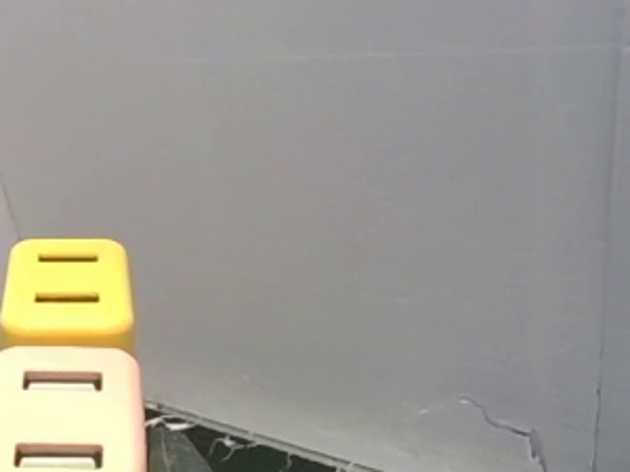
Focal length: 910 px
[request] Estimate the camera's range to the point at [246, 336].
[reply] 23.0 in.
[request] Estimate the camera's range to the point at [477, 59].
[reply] 16.9 in.
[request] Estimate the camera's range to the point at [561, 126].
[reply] 16.7 in.
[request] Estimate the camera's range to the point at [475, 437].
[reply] 20.5 in.
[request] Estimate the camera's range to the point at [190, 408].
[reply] 24.4 in.
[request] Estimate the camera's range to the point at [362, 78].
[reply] 18.2 in.
